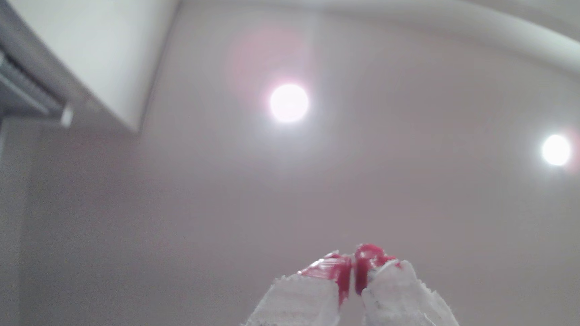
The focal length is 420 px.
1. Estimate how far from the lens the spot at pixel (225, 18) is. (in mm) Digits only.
1414
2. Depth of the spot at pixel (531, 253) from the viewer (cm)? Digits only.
120.1
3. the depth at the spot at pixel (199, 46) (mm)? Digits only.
1387
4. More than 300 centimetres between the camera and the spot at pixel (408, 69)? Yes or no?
No
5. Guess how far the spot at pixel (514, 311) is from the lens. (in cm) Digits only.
115.4
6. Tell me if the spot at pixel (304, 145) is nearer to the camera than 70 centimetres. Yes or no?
No
